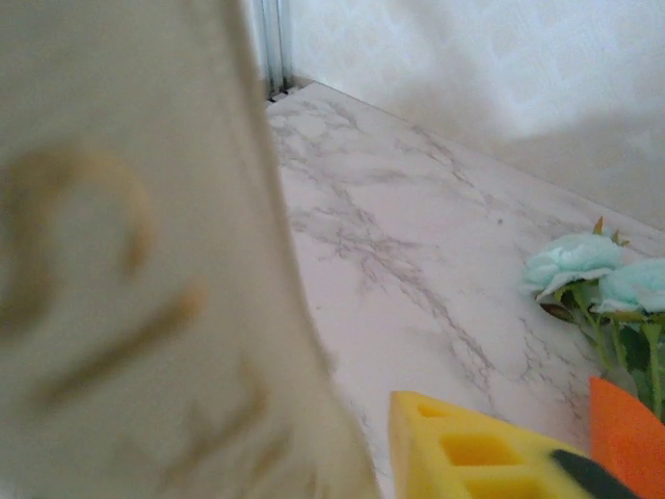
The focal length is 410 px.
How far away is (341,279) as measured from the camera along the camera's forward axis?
13.83 inches

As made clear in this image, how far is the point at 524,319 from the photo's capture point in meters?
0.324

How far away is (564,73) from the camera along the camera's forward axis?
0.368 meters

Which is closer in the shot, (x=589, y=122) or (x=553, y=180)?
(x=589, y=122)

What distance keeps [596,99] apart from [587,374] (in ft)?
0.793

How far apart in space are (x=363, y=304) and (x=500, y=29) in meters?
0.290

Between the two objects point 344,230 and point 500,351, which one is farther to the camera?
point 344,230

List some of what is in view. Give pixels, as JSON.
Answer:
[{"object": "blurred ribbon", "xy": [125, 260]}]

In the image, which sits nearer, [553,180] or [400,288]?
[400,288]

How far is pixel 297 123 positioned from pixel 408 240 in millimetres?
232

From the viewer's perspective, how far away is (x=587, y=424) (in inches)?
10.63

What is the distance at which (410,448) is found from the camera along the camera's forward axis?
0.075 metres

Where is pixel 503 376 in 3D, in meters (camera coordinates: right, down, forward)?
(0.123, 0.089, 0.293)

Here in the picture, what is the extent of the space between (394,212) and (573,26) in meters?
0.218

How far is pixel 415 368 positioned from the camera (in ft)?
0.974

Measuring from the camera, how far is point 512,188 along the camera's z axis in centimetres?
43.0

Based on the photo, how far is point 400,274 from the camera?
35.4cm

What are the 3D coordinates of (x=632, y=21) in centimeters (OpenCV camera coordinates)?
(23.4, -18.1, 31.7)
